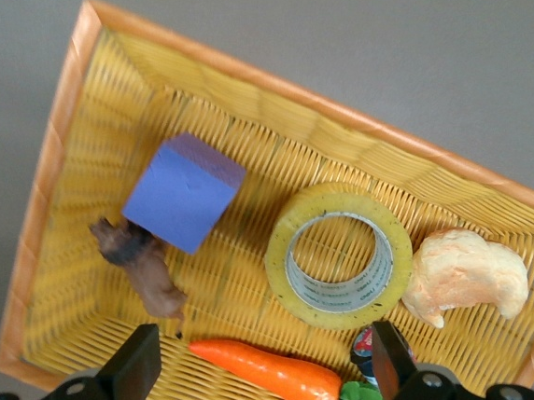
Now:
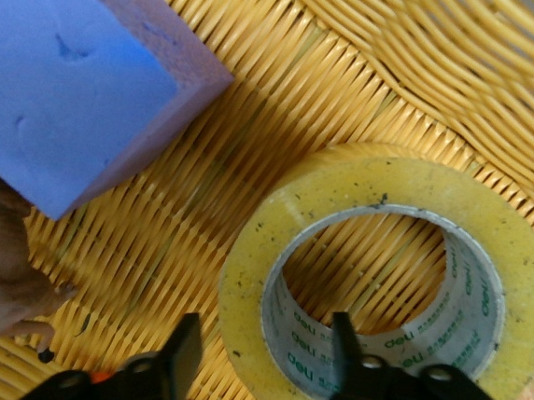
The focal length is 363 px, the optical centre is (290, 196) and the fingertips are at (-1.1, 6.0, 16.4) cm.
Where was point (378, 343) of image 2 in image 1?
[351, 283]
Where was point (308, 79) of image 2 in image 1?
[281, 161]
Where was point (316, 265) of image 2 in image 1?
[309, 251]
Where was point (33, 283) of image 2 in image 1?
[176, 291]
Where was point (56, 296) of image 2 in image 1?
[184, 298]
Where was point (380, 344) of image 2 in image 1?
[352, 283]
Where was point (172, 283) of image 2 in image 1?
[236, 281]
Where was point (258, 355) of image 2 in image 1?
[290, 294]
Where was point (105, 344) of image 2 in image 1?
[207, 323]
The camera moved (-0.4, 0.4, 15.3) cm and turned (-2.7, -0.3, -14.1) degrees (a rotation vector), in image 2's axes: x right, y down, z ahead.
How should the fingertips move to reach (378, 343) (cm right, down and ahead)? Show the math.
Match in image 1: (351, 283)
Lens distortion: small
Corrected for the turn = (351, 283) rotated by (2.7, 0.3, 14.1) degrees = (332, 278)
Shift in y = 278 - 343 = -65 px
Pixels from centre = 278 - 196 = 82 px
Depth = (focal length * move down - pixels from centre * move ahead) / shift = (363 * 0.4 - 82 * 15.3) / (-65) = (145.2 - 1254.6) / (-65) = -1109.4 / (-65) = 17.1 cm
Right of the camera = (x - centre x) * depth / focal length = (378 - 290) * 17.1 / 363 = 4.1 cm
Down from the camera = (y - centre y) * depth / focal length = (343 - 196) * 17.1 / 363 = 6.9 cm
From the fingertips = (right, down, depth) - fingertips = (4.1, 6.9, 17.1) - (-1.1, 6.0, 16.4) = (5.2, 0.9, 0.7) cm
If I closed now, would that point be between the fingertips? no
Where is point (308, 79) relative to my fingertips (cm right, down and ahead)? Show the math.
Match in image 1: (281, 161)
Lens distortion: small
Corrected for the turn = (281, 161) rotated by (2.7, 0.3, 14.1) degrees = (294, 143)
Shift in y = 143 - 79 = 64 px
Pixels from centre = 143 - 196 = -53 px
Depth = (focal length * move down - pixels from centre * move ahead) / shift = (363 * 0.4 - (-53) * 15.3) / 64 = (145.2 - (-810.9)) / 64 = 956.1 / 64 = 14.9 cm
Right of the camera = (x - centre x) * depth / focal length = (308 - 290) * 14.9 / 363 = 0.7 cm
Down from the camera = (y - centre y) * depth / focal length = (79 - 196) * 14.9 / 363 = -4.8 cm
From the fingertips = (right, down, depth) - fingertips = (0.7, -4.8, 14.9) - (-1.1, 6.0, 16.4) = (1.8, -10.8, -1.5) cm
If I closed now, would that point be between the fingertips? no
